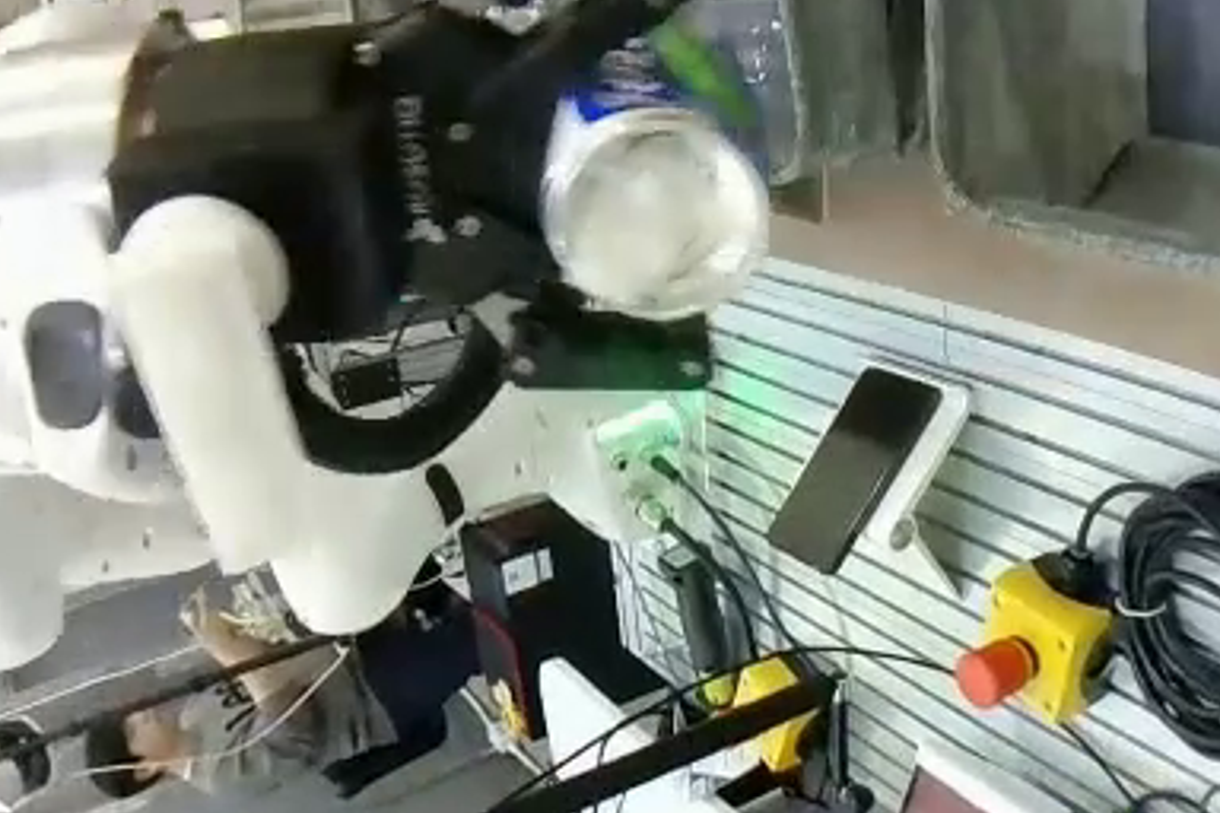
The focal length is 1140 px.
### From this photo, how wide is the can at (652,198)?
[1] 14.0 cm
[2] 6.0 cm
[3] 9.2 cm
[2]

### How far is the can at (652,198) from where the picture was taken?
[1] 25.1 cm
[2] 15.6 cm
[1]

